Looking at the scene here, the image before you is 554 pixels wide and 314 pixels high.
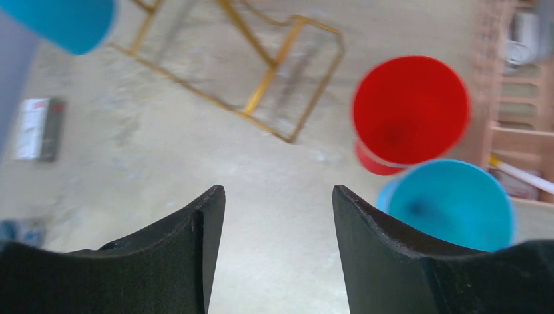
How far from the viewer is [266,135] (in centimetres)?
42.0

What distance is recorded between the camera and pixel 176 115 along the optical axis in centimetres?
46.9

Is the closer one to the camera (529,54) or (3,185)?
(529,54)

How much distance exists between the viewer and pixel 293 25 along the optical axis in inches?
16.87

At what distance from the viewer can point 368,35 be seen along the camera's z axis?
395 mm

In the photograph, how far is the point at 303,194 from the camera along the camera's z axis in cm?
39.3

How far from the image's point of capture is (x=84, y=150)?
517 millimetres

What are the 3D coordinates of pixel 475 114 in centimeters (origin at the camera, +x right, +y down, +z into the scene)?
(22.8, -4.9, 32.6)

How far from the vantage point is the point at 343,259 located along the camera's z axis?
12.2cm

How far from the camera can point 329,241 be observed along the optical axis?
375 millimetres

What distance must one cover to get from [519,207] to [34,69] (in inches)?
32.95

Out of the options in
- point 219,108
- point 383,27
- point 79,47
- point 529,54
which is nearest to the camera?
point 79,47

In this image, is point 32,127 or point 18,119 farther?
point 18,119

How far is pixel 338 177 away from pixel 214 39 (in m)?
0.294

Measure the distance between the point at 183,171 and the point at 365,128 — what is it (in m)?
0.307

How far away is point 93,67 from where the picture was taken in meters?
0.535

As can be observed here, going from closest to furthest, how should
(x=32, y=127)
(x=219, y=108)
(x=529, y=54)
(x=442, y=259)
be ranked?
(x=442, y=259)
(x=529, y=54)
(x=219, y=108)
(x=32, y=127)

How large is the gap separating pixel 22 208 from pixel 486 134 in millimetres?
737

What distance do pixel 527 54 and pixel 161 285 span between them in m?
0.423

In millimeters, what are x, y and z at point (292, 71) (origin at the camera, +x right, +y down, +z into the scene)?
(23, -123, 420)

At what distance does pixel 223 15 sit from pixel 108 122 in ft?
0.891

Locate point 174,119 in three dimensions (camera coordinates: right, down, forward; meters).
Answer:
(-0.165, -0.060, 0.468)

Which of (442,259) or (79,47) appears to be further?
(79,47)
